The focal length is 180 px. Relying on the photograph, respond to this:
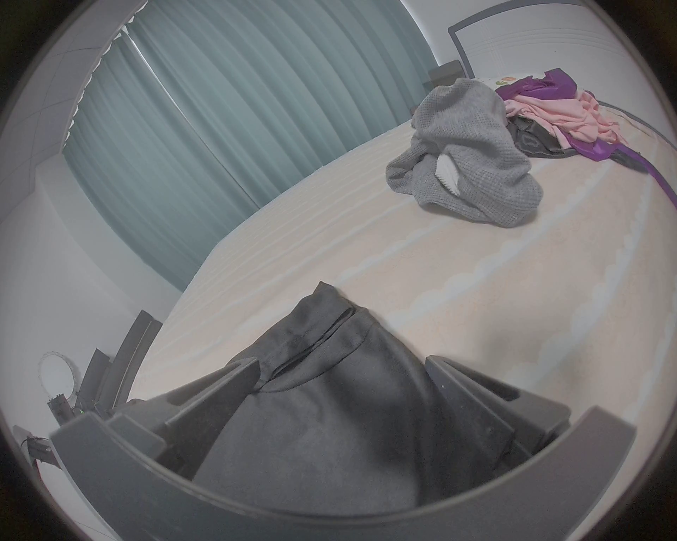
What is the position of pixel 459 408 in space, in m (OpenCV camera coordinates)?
(0.050, 0.057, 0.056)

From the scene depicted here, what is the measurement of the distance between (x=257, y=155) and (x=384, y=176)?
3.843 ft

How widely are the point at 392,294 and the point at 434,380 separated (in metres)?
0.08

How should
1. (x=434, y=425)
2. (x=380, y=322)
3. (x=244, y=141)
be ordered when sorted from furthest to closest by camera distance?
(x=244, y=141) > (x=380, y=322) > (x=434, y=425)

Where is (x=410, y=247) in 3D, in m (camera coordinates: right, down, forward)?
(0.072, -0.023, 0.174)

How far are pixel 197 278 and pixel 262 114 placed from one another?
108.9 centimetres

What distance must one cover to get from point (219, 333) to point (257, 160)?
4.202 ft

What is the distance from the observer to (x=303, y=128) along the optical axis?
1.01m

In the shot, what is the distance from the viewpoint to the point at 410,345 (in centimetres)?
11.1

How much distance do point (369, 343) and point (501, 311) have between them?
9.2cm

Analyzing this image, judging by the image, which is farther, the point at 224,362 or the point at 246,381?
the point at 224,362

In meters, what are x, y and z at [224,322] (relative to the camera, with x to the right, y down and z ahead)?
(-0.196, 0.089, 0.275)

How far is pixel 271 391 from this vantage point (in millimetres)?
131

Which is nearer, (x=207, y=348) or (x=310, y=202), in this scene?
(x=207, y=348)

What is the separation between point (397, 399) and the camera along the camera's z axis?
0.288 feet

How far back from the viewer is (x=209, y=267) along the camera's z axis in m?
0.74

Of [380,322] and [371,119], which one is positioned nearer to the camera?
[380,322]

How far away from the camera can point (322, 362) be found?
0.414 ft

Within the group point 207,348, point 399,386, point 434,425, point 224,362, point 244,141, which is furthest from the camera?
point 244,141

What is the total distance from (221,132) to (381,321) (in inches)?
60.02

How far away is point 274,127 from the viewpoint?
3.221ft

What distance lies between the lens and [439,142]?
0.540ft

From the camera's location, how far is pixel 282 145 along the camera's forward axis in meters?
1.06
